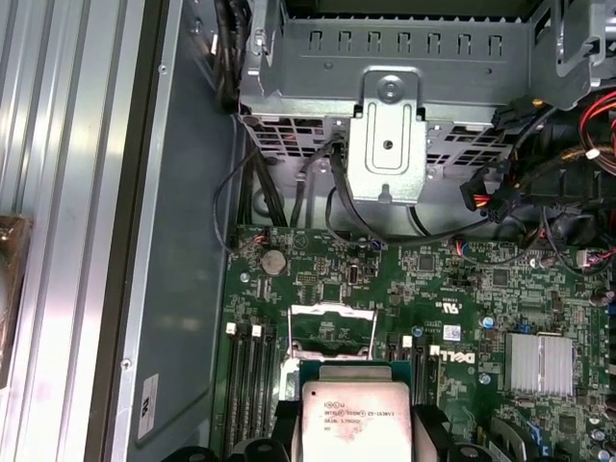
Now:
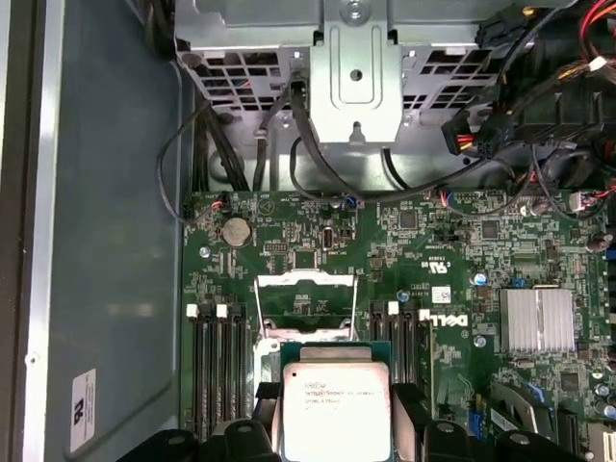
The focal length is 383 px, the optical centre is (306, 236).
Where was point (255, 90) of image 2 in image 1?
[299, 143]
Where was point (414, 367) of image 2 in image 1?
[422, 396]
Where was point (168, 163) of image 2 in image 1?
[221, 199]
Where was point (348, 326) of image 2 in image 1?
[366, 354]
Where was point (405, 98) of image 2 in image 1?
[431, 156]
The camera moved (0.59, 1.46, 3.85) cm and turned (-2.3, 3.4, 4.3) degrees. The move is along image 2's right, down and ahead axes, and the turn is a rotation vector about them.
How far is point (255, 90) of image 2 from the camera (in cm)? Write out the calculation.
Match in image 1: (299, 143)
Lens distortion: small
Without the rotation = (299, 143) rotated by (2.3, -3.4, -4.3) degrees = (268, 128)
Disparity in y = 128 - 90 = 38 px
Pixels from centre = 128 - 236 = -108 px
Depth = (focal length · move down - pixels from centre · move ahead) / disparity = (383 · 1.46 - (-108) · 3.85) / 38 = (559.18 - (-415.8)) / 38 = 974.98 / 38 = 25.7 cm
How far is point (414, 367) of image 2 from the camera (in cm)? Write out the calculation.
Match in image 1: (422, 396)
Lens distortion: small
Without the rotation = (422, 396) rotated by (2.3, -3.4, -4.3) degrees = (407, 368)
Disparity in x = 407 - 414 = -7 px, too small to triangulate
Estimated depth ≈ 26.2 cm
